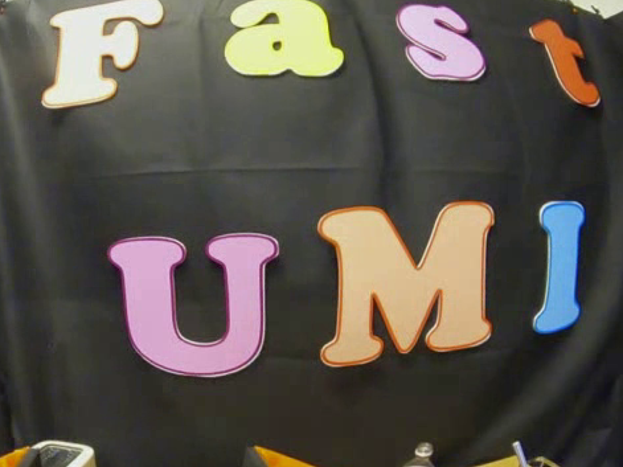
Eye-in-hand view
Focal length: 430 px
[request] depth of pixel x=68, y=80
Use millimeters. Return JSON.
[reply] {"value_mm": 712}
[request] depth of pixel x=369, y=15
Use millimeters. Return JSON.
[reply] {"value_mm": 808}
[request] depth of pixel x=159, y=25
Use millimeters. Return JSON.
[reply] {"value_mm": 749}
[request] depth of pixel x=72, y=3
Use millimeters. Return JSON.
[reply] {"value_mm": 742}
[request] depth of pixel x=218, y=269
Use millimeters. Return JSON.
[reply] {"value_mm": 710}
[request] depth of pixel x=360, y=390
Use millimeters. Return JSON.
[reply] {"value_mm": 729}
